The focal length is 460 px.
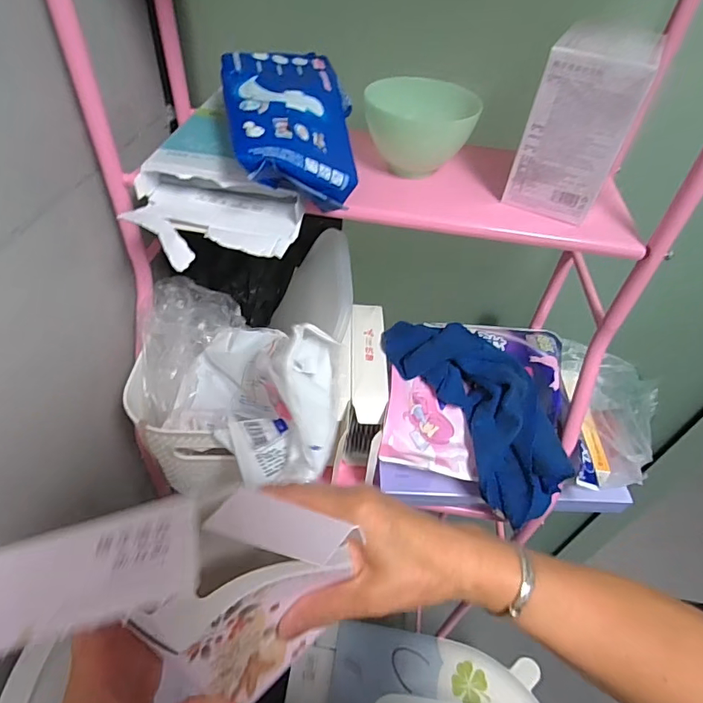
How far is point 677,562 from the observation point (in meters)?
1.52

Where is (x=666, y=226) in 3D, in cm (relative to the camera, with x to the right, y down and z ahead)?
(24.4, -9.7, 36.0)

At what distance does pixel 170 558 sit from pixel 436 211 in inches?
17.84

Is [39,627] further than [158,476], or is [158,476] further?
[158,476]

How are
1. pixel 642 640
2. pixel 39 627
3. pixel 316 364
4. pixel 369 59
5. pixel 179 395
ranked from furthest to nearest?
pixel 369 59
pixel 179 395
pixel 316 364
pixel 642 640
pixel 39 627

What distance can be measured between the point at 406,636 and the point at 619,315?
73.3 centimetres

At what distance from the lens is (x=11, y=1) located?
0.33 meters

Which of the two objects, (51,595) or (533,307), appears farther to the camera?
(533,307)

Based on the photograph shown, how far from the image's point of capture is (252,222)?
14.13 inches

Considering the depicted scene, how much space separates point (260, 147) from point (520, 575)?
317 mm

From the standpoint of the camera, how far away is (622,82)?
316 mm

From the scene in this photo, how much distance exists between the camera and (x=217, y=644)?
24.7 cm

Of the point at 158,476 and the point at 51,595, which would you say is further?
the point at 158,476

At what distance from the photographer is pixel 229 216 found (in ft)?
1.19

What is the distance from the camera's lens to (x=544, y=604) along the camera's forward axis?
280 mm

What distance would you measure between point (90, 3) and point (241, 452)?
15.21 inches

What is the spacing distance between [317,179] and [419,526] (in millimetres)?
241

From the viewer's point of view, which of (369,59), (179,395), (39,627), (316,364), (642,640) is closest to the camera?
(39,627)

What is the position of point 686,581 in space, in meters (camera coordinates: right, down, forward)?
(1.072, 0.738, 1.489)

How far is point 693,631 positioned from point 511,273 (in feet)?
1.49

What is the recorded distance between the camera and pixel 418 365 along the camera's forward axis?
1.696ft

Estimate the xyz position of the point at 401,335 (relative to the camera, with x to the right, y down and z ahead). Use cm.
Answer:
(5.9, -1.9, 54.3)

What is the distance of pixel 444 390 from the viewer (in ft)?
1.69
